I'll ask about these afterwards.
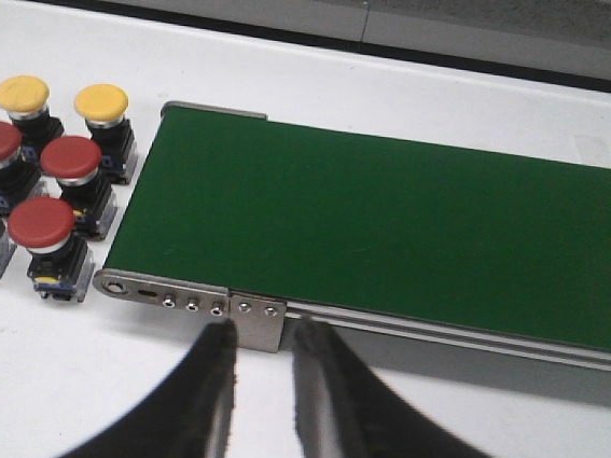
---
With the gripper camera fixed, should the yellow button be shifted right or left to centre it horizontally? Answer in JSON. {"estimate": "right"}
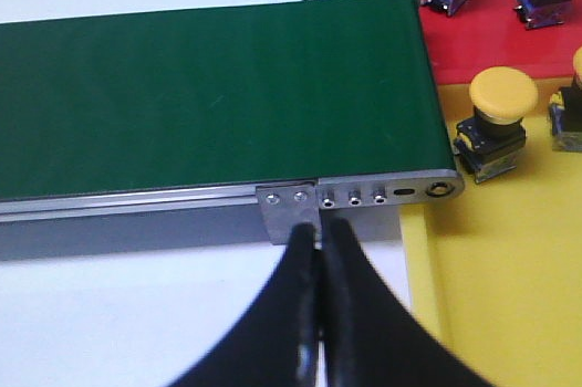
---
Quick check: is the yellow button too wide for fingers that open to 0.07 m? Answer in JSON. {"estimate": false}
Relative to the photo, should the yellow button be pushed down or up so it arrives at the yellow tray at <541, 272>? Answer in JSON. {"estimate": "down"}
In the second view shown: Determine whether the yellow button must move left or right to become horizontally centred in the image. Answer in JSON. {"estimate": "left"}
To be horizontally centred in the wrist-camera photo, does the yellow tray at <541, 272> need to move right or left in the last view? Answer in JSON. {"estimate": "left"}
